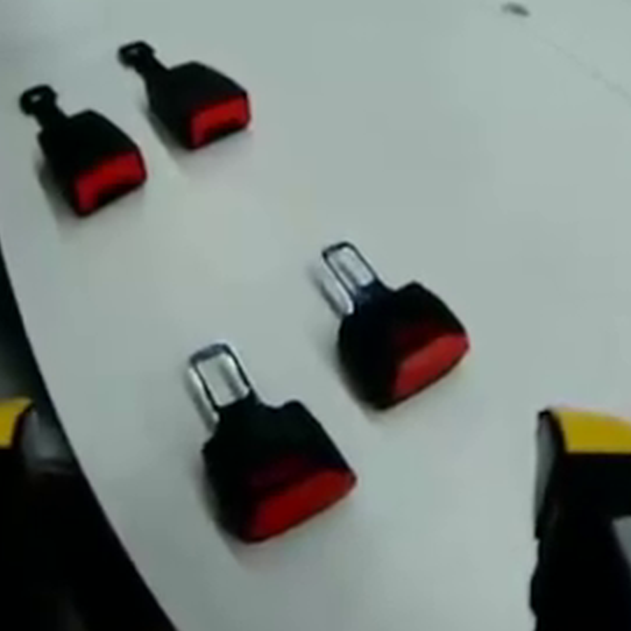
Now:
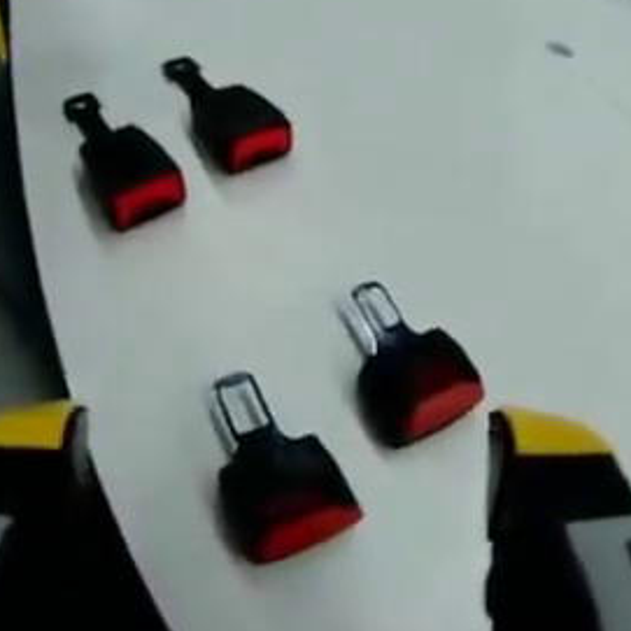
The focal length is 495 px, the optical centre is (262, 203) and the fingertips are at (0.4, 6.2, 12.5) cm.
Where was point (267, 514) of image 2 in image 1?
[255, 488]
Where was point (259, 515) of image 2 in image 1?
[247, 490]
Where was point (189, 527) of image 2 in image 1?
[179, 508]
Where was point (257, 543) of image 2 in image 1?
[247, 520]
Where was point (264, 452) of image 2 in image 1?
[247, 424]
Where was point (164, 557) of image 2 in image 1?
[155, 543]
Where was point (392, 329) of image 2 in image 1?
[367, 288]
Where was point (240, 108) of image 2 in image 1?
[196, 84]
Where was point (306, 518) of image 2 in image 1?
[296, 489]
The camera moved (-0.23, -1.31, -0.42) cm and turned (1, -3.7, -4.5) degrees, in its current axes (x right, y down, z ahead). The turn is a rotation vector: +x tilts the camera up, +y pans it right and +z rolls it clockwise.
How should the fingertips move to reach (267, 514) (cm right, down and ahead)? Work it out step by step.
Match in image 1: (255, 488)
Lens distortion: too large to triangulate
Estimated depth ~ 16.7 cm
Right of the camera ~ 0.2 cm
Down from the camera ~ 12.3 cm
From the fingertips = (right, down, depth) - fingertips = (0.2, 12.3, 16.7) - (0.4, 6.2, 12.5) = (-0.2, 6.1, 4.2) cm
Between the fingers? no
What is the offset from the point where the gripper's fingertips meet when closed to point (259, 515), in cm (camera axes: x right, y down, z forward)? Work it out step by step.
Match in image 1: (247, 490)
Lens distortion: too large to triangulate
Estimated depth ~ 16.7 cm
Right of the camera ~ -0.1 cm
Down from the camera ~ 12.3 cm
From the fingertips = (right, down, depth) - fingertips = (-0.1, 12.3, 16.7) - (0.4, 6.2, 12.5) = (-0.5, 6.1, 4.2) cm
Between the fingers? no
